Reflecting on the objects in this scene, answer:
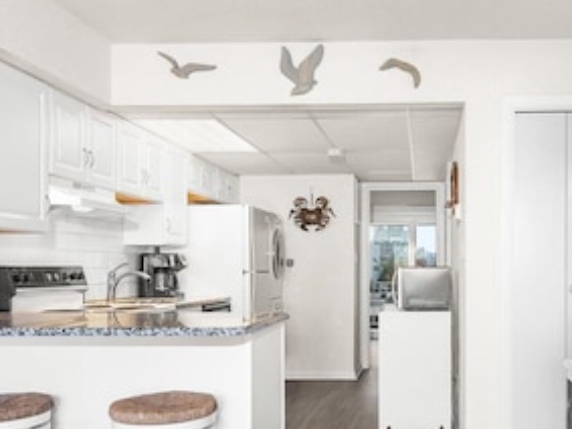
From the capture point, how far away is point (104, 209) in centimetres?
432

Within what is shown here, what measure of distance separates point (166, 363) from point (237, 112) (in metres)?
1.86

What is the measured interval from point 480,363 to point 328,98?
1797mm

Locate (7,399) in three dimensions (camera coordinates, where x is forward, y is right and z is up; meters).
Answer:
(2.51, -1.03, -0.72)

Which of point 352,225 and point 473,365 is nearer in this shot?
point 473,365

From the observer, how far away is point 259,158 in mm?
5866

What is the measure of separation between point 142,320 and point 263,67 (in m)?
1.70

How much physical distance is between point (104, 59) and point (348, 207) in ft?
10.8

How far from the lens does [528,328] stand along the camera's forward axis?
3.20 meters

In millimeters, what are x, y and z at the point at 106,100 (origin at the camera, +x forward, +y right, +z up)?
(3895, -996, 645)

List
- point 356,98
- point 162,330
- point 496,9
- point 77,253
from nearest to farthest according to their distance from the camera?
point 162,330 → point 496,9 → point 356,98 → point 77,253

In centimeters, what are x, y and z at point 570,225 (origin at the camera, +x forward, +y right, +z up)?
(319, 165, -5)

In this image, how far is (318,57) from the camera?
3.60m

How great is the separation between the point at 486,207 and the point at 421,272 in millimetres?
972

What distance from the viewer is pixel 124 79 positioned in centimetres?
394

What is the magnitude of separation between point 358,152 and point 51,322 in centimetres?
331

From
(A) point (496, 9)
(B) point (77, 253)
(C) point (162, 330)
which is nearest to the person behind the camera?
(C) point (162, 330)

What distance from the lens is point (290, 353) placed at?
654cm

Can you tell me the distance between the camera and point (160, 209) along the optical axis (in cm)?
503

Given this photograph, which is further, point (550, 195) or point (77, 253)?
point (77, 253)

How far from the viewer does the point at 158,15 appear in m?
3.44

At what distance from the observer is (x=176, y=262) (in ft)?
17.5

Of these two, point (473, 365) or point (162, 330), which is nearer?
point (162, 330)
